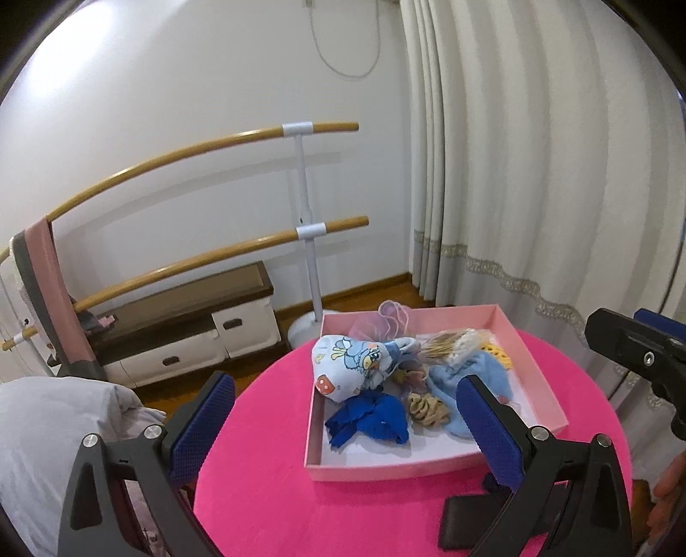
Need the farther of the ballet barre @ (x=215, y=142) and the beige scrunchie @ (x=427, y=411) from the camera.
ballet barre
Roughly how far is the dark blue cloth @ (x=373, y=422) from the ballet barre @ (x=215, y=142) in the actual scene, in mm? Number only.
1138
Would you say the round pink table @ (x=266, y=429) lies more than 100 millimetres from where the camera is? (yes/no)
Yes
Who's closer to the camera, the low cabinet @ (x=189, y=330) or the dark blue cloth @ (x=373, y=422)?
dark blue cloth
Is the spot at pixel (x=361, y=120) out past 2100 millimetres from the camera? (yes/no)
No
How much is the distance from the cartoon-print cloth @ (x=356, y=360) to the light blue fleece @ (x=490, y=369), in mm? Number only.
181
